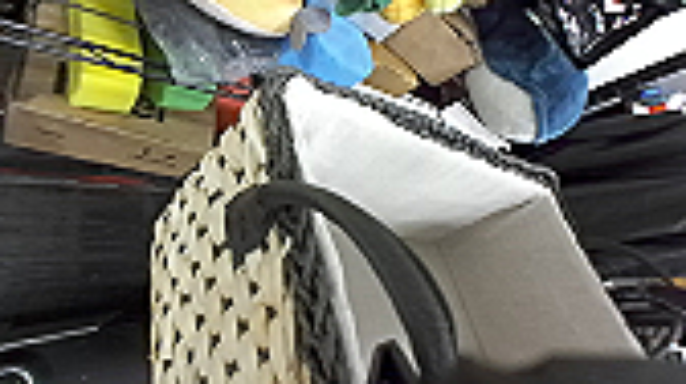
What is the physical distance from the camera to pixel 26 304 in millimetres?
682

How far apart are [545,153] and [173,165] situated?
1373 millimetres

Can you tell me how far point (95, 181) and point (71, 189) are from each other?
0.656 feet

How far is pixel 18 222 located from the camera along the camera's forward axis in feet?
2.306

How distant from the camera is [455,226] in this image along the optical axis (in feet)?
1.471

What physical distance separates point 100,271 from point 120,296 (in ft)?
0.221

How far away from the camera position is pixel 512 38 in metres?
0.543

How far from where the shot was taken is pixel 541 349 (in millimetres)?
383

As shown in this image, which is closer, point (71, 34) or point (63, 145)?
point (71, 34)

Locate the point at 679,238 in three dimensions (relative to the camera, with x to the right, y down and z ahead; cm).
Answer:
(105.4, 11.4, 112.0)

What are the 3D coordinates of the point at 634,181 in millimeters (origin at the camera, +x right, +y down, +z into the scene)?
(978, -67, 1198)

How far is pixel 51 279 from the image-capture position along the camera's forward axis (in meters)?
0.715

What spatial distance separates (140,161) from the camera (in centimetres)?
63.0

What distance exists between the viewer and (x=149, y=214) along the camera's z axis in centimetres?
86.8

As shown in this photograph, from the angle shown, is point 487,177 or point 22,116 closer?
point 487,177

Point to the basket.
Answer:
[218, 308]

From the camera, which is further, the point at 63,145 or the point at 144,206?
the point at 144,206

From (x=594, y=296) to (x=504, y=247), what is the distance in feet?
0.317
